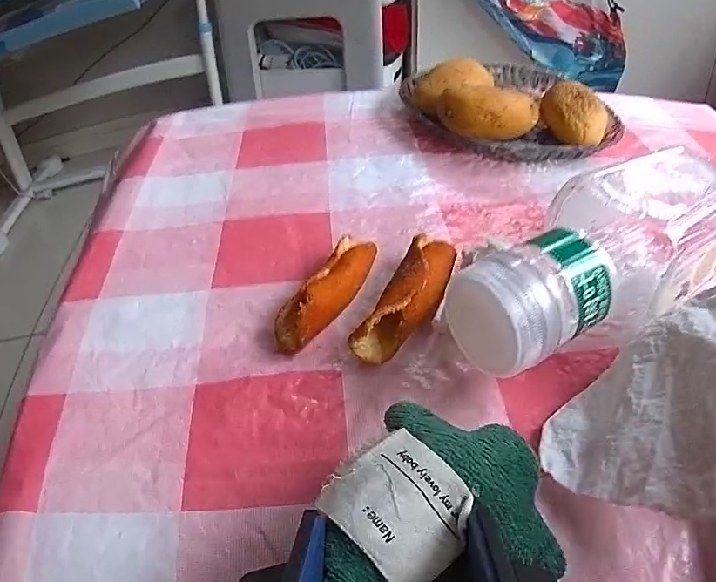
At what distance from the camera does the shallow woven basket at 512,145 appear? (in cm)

31 centimetres

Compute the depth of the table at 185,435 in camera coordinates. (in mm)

175 millimetres

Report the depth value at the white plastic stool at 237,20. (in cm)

102 centimetres

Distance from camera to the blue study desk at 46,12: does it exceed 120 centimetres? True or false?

false

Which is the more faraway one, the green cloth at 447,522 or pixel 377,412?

pixel 377,412

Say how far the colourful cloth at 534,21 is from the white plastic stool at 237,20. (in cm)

61 centimetres

